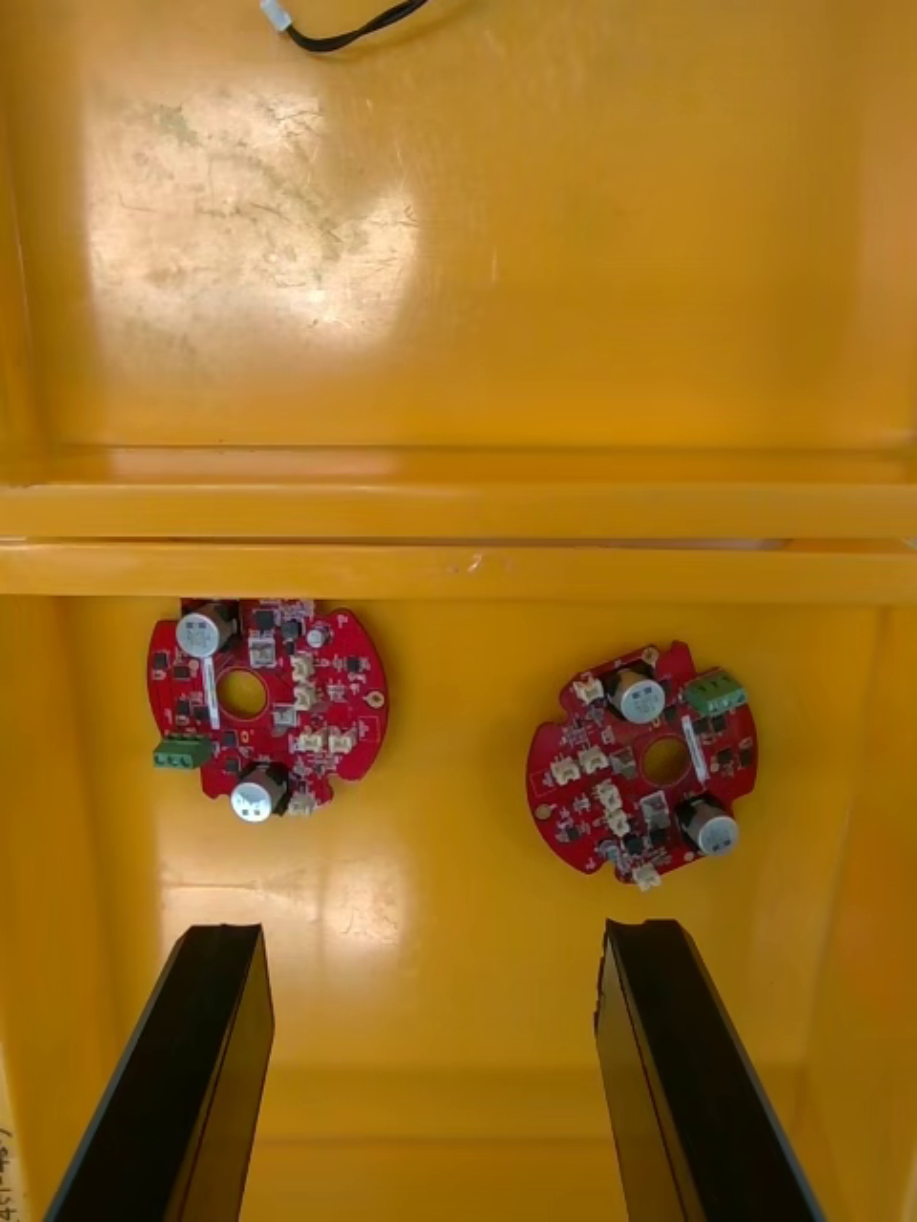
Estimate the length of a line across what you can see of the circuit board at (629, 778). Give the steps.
Actual size ≈ 8.7 cm
Edge pixels: (571, 863), (704, 672)
Size in the image = sqrt((704 - 571)^2 + (863 - 672)^2) = 233 px
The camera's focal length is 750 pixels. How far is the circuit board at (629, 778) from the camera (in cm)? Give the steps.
Distance from the camera = focal length * actual size / size in the image = 750 * 8.7 / 233 = 28.0 cm
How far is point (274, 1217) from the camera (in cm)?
31.7
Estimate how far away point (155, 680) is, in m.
0.275
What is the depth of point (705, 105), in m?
0.232
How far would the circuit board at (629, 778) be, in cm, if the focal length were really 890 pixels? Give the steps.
Distance from the camera = focal length * actual size / size in the image = 890 * 8.7 / 233 = 33.2 cm
